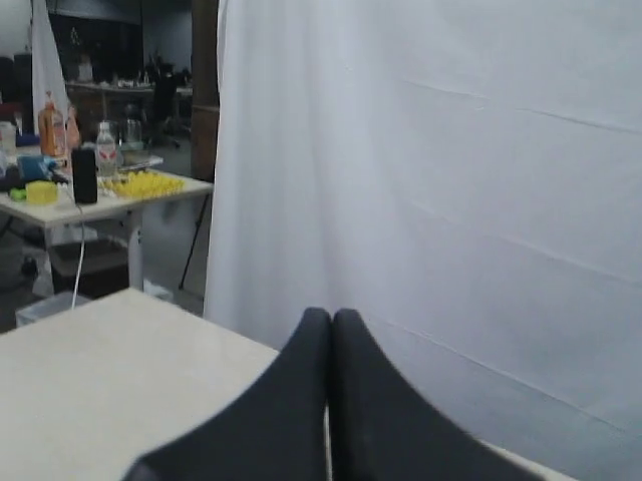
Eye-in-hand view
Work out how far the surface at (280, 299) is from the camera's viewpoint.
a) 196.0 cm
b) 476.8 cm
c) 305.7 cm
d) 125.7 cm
d
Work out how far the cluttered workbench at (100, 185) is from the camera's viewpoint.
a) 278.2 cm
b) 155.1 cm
b
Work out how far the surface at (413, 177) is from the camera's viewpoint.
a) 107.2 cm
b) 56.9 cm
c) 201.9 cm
a
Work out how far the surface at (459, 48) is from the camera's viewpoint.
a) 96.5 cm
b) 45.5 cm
a
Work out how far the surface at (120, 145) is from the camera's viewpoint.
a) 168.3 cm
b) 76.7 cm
a
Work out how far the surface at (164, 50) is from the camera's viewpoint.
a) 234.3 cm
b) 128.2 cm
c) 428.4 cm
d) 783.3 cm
c
